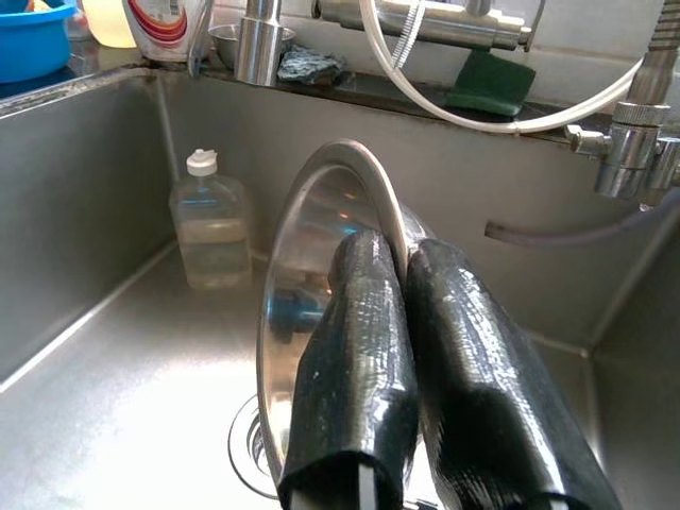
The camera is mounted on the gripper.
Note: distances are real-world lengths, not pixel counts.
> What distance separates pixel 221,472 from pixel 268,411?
21.4 cm
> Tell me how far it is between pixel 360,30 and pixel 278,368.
31.8 cm
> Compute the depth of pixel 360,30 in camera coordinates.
37.9 cm
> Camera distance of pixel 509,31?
33.9 cm
